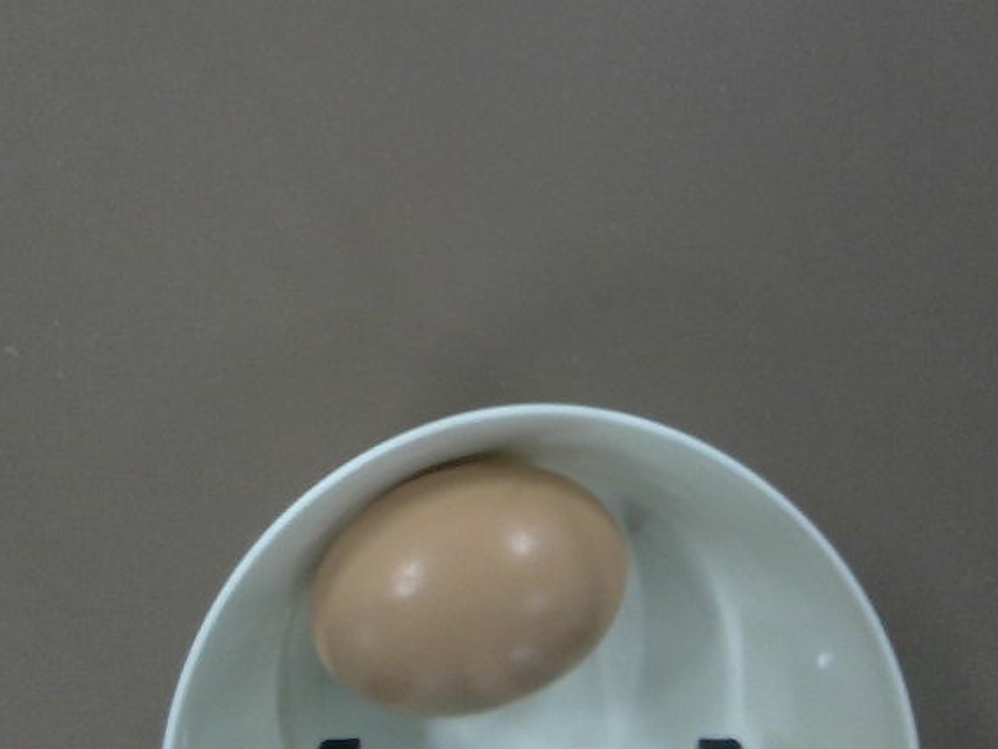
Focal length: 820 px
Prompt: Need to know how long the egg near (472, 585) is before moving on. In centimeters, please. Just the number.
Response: 6.0

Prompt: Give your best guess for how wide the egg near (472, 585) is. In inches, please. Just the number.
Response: 1.7

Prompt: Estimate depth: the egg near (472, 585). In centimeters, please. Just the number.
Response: 13.9

